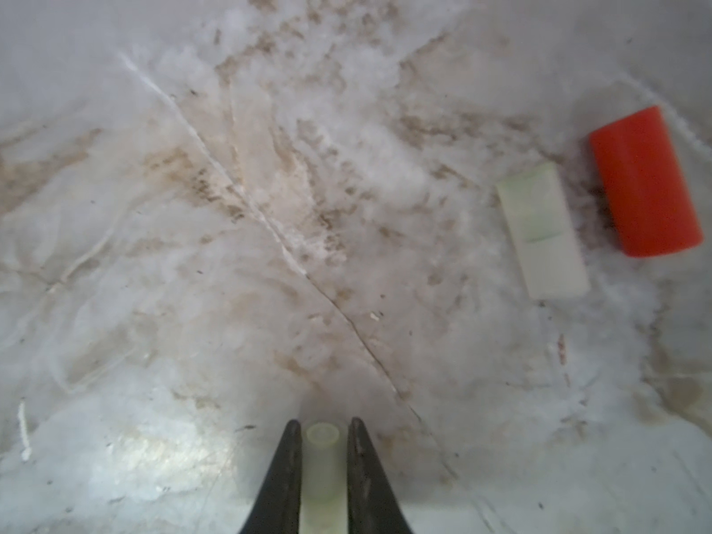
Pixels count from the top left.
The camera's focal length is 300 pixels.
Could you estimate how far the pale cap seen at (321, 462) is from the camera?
9.6 centimetres.
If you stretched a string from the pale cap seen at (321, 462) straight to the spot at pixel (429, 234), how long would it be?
7.7 centimetres.
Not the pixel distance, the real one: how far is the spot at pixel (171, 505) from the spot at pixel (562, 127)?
17.1 centimetres.
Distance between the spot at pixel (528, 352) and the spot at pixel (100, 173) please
14.8 centimetres.
